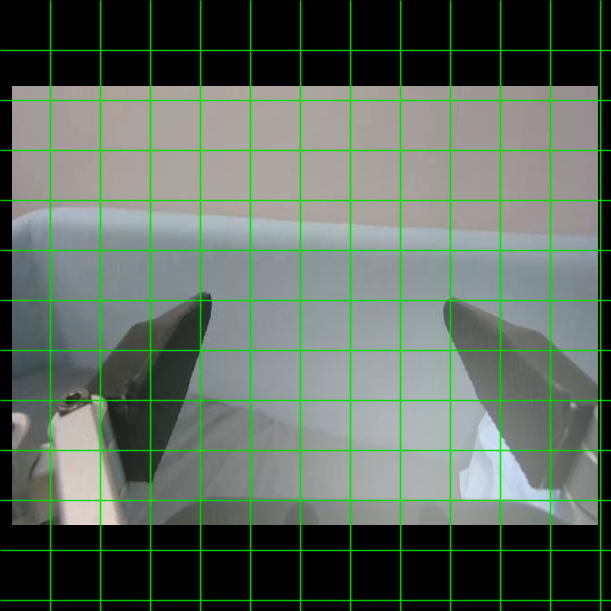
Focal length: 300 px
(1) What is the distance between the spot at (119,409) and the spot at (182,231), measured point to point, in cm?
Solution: 40.0 cm
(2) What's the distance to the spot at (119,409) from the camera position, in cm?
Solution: 7.6 cm
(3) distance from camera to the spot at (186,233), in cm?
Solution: 43.9 cm
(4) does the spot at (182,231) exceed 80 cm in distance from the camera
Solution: No
